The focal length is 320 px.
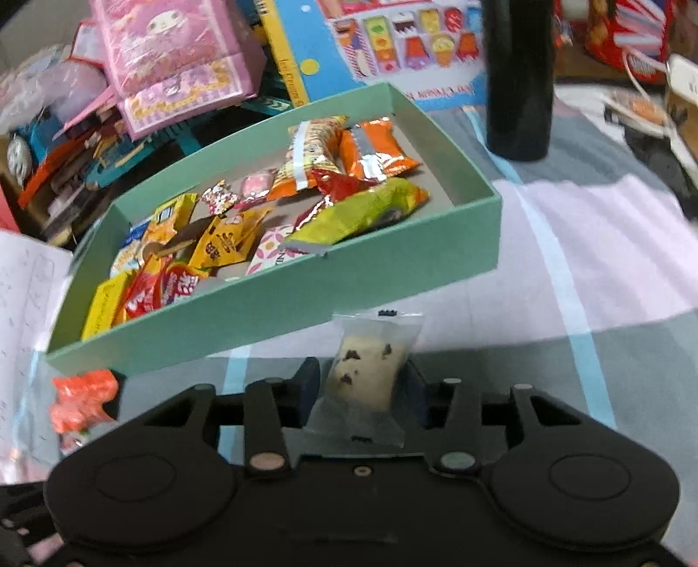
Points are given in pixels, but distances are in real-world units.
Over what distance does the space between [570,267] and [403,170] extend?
0.502ft

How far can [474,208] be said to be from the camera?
0.154m

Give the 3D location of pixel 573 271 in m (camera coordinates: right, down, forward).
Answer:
(0.137, -0.011, 0.177)

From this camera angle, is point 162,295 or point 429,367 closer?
point 429,367

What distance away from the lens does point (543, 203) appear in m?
0.213

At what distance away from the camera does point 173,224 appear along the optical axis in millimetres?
297

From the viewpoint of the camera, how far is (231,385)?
0.193 m

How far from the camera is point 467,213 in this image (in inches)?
6.14

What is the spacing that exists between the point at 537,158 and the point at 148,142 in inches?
21.12

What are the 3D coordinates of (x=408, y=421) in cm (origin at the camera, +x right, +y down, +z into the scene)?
(2.2, 6.2, 14.0)

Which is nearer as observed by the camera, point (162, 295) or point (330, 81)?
point (162, 295)

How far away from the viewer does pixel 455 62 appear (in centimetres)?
30.7

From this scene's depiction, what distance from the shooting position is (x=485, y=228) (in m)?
0.166

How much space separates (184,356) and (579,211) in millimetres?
313

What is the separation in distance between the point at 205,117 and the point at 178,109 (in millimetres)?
70

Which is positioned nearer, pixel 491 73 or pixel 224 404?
pixel 224 404

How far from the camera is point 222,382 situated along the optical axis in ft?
0.641

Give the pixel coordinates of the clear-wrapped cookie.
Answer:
(367, 375)
